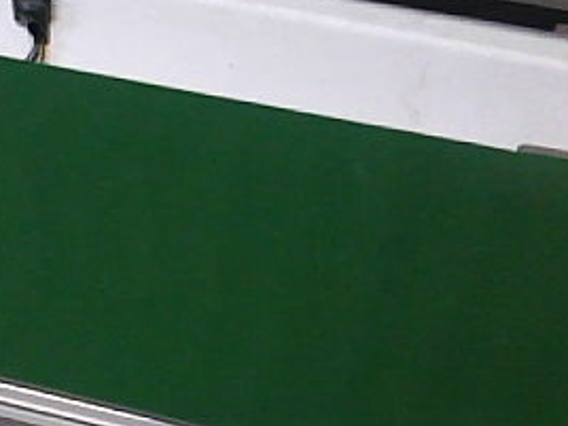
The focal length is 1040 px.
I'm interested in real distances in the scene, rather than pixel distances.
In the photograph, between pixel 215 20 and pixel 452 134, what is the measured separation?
137 mm

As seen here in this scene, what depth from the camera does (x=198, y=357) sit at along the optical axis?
1.076 ft

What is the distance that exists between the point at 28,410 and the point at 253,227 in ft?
0.34

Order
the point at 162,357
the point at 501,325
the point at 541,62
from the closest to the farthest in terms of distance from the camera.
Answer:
the point at 162,357
the point at 501,325
the point at 541,62

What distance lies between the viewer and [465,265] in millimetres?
367

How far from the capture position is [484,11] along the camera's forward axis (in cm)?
58.1

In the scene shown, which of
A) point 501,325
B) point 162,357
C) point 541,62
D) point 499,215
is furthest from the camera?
point 541,62

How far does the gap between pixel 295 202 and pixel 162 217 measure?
0.05m

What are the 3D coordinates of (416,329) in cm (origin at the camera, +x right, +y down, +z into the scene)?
(4.2, 3.8, 34.6)

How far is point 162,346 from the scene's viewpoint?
12.97 inches

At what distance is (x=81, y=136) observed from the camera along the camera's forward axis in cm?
38.8

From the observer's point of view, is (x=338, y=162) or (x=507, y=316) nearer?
(x=507, y=316)

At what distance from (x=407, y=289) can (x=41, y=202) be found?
130mm

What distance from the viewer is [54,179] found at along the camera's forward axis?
372mm

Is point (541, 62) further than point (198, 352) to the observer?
Yes

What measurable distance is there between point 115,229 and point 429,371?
0.12 m

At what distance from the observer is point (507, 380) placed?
1.106ft

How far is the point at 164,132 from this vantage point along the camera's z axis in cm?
39.4

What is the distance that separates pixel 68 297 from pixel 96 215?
0.04 meters

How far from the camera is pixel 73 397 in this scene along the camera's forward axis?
0.31 metres

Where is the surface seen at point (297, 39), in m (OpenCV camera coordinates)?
(0.006, -0.089, 0.552)

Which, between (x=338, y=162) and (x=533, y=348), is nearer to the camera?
(x=533, y=348)

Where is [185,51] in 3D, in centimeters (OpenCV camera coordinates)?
(-5.0, -8.2, 53.5)
